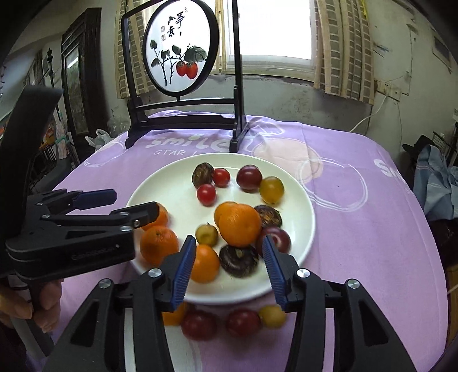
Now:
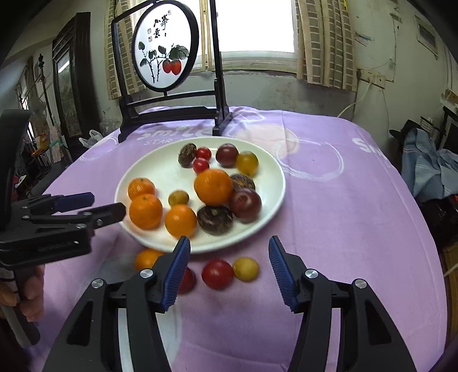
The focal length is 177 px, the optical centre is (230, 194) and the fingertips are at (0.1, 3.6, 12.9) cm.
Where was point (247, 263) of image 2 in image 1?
[274, 310]
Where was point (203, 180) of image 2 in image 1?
[229, 218]
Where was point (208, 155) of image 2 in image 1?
[227, 177]
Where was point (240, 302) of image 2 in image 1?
[264, 346]
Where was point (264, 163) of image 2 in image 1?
[291, 192]
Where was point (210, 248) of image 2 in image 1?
[235, 296]
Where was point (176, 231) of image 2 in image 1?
[197, 276]
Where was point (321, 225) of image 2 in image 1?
[347, 264]
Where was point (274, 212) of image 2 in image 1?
[304, 255]
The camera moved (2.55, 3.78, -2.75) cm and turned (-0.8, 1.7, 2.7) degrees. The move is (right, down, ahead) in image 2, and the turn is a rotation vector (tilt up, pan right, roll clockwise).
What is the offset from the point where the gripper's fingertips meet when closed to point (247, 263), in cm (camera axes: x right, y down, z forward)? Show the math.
In image 1: (274, 310)
Lens distortion: too large to triangulate
Estimated depth ~ 15.9 cm
Right of the camera ~ 1.7 cm
Down from the camera ~ 6.5 cm
From the fingertips = (right, down, depth) - fingertips = (1.7, 6.5, 15.9) - (0.1, 3.6, 12.9) = (1.6, 2.9, 3.0) cm
Would the fingertips close on that exact spot? no
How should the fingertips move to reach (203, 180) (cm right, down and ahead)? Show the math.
In image 1: (229, 218)
Lens distortion: small
With the camera's turn undone = (229, 218) rotated by (0.8, -1.7, -2.7) degrees = (225, 216)
Shift in y = 216 - 180 = 36 px
Pixels from centre = 216 - 194 = 22 px
Depth = (focal length * move down - pixels from centre * move ahead) / shift = (177 * 3.78 - 22 * (-2.75)) / 36 = (669.06 - (-60.5)) / 36 = 729.56 / 36 = 20.3 cm
Right of the camera = (x - centre x) * depth / focal length = (203 - 230) * 20.3 / 177 = -3.1 cm
Down from the camera = (y - centre y) * depth / focal length = (180 - 194) * 20.3 / 177 = -1.6 cm
From the fingertips = (right, down, depth) - fingertips = (-3.1, -1.6, 20.3) - (0.1, 3.6, 12.9) = (-3.2, -5.2, 7.4) cm
Would the fingertips close on that exact spot? no
